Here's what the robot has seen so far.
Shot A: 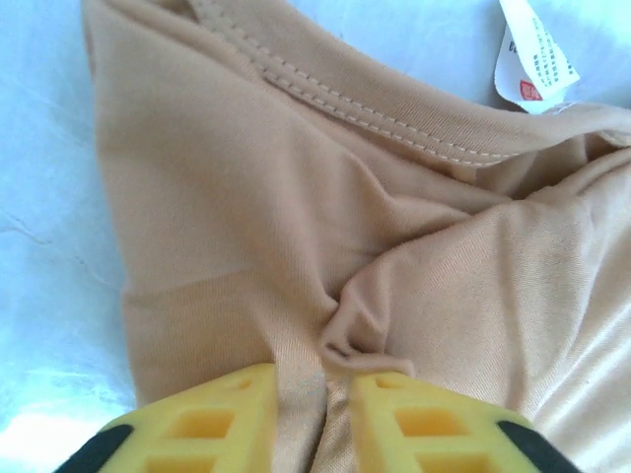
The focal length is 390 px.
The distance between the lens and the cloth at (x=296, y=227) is 7.5 centimetres.
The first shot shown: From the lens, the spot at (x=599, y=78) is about 10.6 centimetres away.
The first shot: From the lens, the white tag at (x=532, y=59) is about 9.6 centimetres away.
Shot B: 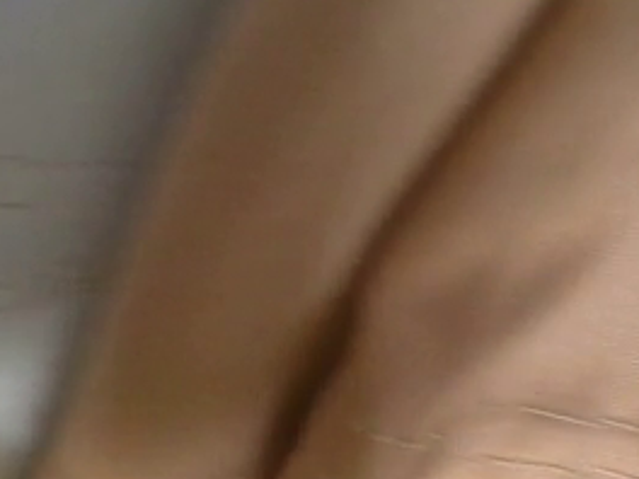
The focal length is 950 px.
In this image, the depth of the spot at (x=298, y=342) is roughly 9.0 centimetres.
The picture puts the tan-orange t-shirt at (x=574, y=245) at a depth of 9.5 centimetres.
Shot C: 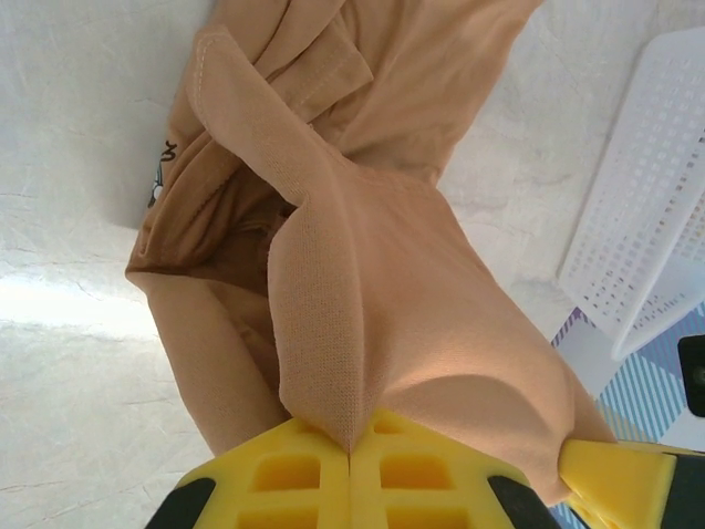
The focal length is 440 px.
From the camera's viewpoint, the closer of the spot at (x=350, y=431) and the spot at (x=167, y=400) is the spot at (x=350, y=431).
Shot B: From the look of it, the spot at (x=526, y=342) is 9.9 centimetres from the camera.
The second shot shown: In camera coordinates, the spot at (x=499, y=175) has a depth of 8.6 centimetres.
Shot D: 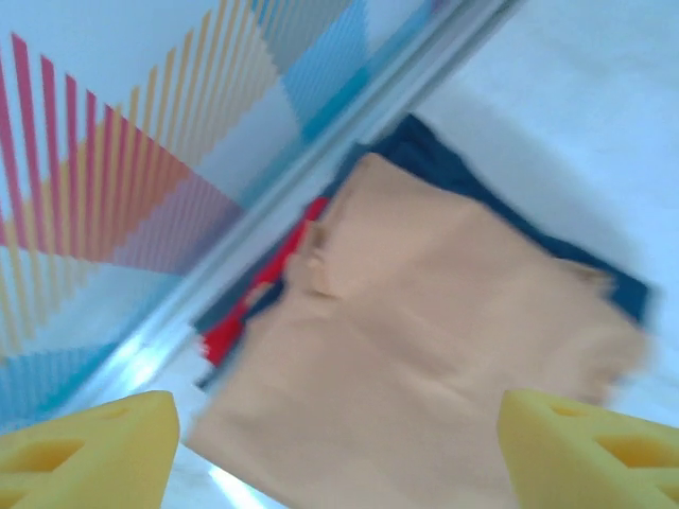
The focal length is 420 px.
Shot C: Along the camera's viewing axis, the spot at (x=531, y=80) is 33.6 centimetres out.
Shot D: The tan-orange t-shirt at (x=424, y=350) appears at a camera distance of 22.4 centimetres.
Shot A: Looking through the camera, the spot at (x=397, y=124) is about 7.9 centimetres away.
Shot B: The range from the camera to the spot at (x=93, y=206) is 7.4 centimetres.
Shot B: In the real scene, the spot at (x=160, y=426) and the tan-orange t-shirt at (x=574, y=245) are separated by 4.3 centimetres, point to point.
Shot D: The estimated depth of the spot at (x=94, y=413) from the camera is 7.8 centimetres.
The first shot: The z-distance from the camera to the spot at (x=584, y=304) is 9.4 centimetres.
